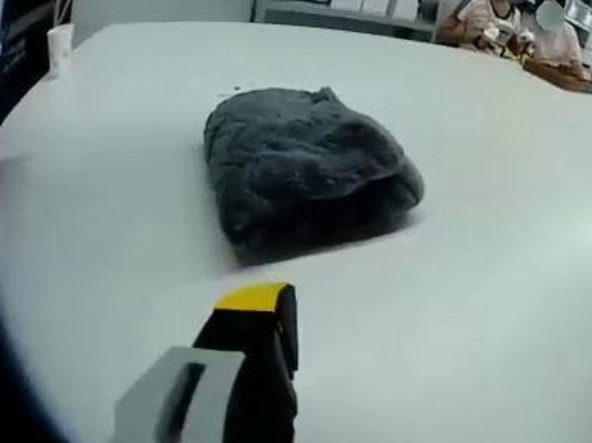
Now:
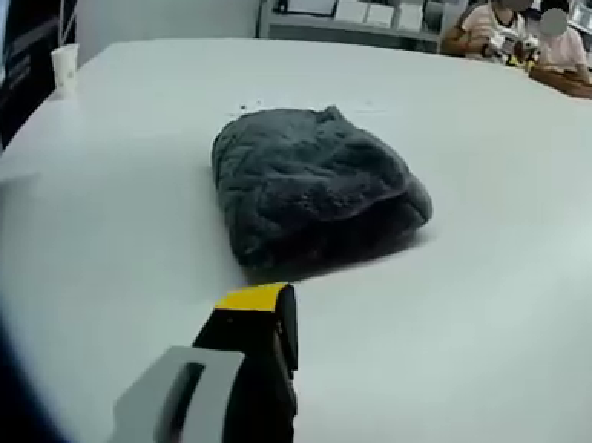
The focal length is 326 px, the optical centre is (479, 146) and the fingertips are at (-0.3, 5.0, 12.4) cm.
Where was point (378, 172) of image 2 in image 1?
[371, 151]
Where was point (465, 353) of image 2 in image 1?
[456, 339]
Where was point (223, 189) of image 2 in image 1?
[214, 165]
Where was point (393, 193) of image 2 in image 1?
[386, 173]
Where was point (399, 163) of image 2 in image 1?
[393, 143]
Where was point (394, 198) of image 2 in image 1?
[387, 178]
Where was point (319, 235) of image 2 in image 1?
[311, 213]
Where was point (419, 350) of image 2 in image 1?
[410, 334]
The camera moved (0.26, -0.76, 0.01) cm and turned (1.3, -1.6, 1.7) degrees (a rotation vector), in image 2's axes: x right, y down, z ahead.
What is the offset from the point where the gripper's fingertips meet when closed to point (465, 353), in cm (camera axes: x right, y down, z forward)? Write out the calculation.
Same point in image 1: (456, 339)
Lens distortion: too large to triangulate
Depth by eye ~ 18.6 cm
Right of the camera ~ -0.9 cm
Down from the camera ~ 13.8 cm
Offset = (right, down, depth) - fingertips = (-0.9, 13.8, 18.6) - (-0.3, 5.0, 12.4) = (-0.6, 8.8, 6.2) cm
Would the fingertips close on that exact spot? no
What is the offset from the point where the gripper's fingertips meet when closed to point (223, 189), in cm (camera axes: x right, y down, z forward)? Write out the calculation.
Same point in image 1: (214, 165)
Lens distortion: too large to triangulate
Depth by eye ~ 18.6 cm
Right of the camera ~ -19.1 cm
Down from the camera ~ 3.2 cm
Offset = (right, down, depth) - fingertips = (-19.1, 3.2, 18.6) - (-0.3, 5.0, 12.4) = (-18.8, -1.8, 6.2) cm
Would the fingertips close on that exact spot? no
